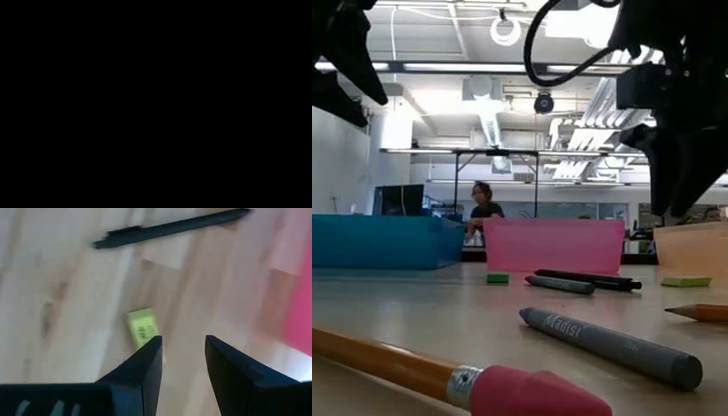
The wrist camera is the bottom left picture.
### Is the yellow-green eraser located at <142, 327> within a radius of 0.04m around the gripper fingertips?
Nope

